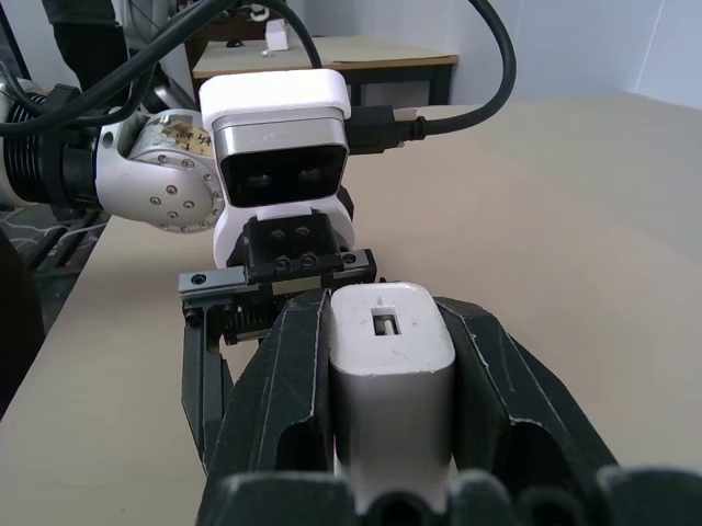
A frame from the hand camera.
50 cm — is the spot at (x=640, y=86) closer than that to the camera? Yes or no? No
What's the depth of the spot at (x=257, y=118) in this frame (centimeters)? Around 13.3 cm
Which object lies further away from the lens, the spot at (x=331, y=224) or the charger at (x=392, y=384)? The spot at (x=331, y=224)
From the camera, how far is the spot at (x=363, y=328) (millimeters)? Around 80 mm
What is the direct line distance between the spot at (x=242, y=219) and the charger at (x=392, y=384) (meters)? Around 0.133 m
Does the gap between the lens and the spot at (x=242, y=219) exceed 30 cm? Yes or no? No
